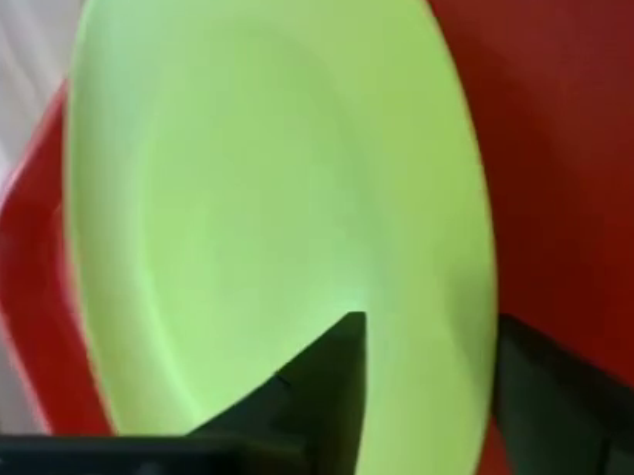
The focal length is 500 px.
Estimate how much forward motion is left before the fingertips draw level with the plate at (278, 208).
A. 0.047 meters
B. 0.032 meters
A
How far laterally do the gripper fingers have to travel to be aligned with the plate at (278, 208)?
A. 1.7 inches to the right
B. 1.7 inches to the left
B
